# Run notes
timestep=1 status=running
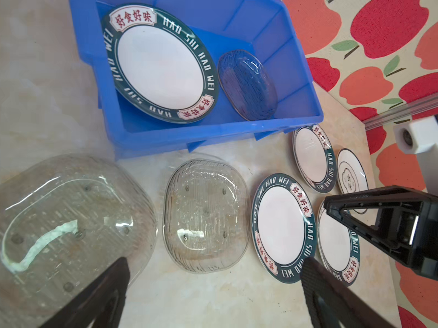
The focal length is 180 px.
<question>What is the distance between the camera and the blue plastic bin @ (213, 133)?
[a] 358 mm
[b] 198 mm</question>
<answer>[b] 198 mm</answer>
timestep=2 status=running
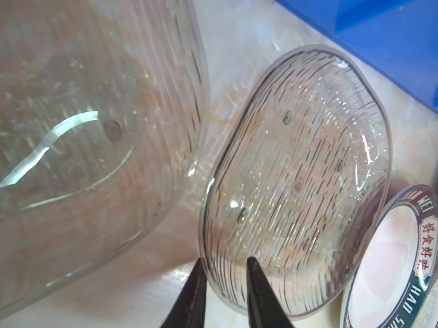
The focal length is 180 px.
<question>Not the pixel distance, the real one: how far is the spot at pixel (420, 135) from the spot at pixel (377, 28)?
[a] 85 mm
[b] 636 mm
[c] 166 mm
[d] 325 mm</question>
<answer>[c] 166 mm</answer>
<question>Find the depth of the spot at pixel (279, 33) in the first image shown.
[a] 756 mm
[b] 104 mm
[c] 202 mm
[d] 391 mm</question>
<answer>[d] 391 mm</answer>
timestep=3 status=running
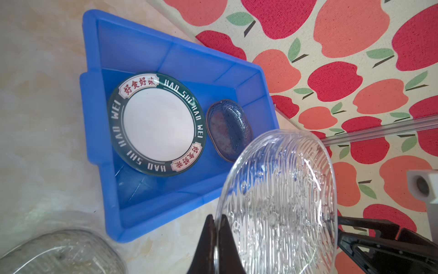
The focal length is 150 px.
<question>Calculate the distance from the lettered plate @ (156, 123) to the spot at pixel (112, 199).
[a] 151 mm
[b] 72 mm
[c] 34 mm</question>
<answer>[a] 151 mm</answer>
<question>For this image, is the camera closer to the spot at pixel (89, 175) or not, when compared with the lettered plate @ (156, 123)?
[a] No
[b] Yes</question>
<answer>[b] Yes</answer>
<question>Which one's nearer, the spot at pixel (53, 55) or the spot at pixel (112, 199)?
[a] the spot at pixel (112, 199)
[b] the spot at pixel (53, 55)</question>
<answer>[a] the spot at pixel (112, 199)</answer>
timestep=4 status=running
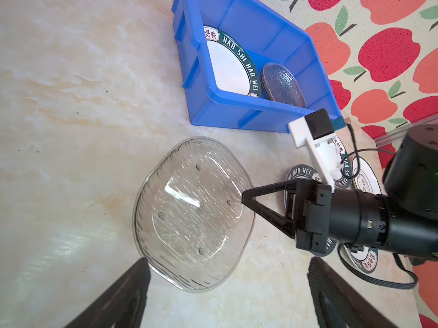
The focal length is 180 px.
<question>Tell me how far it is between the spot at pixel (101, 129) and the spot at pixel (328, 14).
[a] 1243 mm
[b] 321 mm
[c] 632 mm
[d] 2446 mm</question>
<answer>[c] 632 mm</answer>
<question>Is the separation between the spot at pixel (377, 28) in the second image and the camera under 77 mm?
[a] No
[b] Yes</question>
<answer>[a] No</answer>
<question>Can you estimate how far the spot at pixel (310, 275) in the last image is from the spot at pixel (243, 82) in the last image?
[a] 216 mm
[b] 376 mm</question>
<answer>[b] 376 mm</answer>
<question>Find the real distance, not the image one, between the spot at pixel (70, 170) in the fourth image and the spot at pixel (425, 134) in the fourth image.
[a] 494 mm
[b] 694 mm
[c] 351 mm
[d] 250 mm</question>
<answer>[c] 351 mm</answer>
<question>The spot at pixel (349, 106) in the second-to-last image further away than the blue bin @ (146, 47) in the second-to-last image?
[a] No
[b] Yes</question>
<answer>[b] Yes</answer>
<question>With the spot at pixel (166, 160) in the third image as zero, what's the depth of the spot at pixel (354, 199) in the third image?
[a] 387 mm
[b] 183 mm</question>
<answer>[a] 387 mm</answer>
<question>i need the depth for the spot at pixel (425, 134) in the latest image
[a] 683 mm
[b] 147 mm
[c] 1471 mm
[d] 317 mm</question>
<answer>[b] 147 mm</answer>
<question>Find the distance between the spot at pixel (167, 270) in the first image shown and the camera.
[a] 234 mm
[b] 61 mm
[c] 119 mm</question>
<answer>[a] 234 mm</answer>
